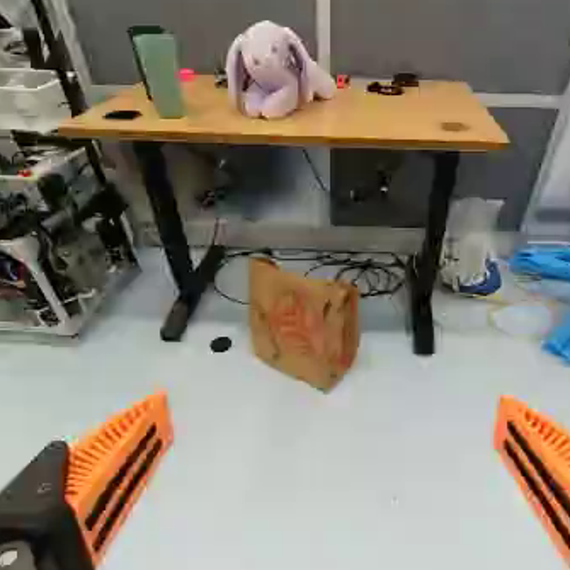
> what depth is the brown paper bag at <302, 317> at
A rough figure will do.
About 1212 mm
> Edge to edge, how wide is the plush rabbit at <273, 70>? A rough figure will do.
About 206 mm
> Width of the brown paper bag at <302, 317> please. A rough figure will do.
About 359 mm
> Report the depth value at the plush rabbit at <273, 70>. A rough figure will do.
About 942 mm
